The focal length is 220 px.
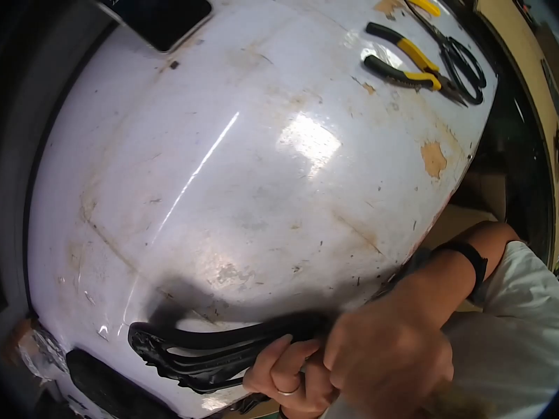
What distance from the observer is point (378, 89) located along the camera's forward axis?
172 mm

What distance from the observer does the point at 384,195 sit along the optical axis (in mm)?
193

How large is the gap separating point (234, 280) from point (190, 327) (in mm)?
90

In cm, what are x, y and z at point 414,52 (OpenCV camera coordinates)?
(14.5, -17.1, 15.2)

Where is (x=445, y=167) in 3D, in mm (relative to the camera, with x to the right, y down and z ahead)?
(192, -48, 191)

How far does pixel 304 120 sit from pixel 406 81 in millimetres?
117

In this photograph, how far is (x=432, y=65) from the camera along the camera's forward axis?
0.505 ft

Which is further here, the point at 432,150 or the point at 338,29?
the point at 432,150

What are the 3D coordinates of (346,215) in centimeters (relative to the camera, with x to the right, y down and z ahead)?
(6.2, 0.6, 19.4)

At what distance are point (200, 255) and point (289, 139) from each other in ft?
0.440

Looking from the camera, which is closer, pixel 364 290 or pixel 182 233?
pixel 182 233

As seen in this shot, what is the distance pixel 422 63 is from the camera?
159mm

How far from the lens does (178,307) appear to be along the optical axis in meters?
0.202

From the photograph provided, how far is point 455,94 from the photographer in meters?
0.168

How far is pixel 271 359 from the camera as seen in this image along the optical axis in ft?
0.483

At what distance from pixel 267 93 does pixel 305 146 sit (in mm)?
58

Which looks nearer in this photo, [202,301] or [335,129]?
[335,129]

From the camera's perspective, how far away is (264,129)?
0.175 meters

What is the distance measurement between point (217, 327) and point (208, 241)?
105 mm

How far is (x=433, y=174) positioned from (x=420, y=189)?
2.7 cm

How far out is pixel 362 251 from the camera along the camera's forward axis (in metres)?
0.202
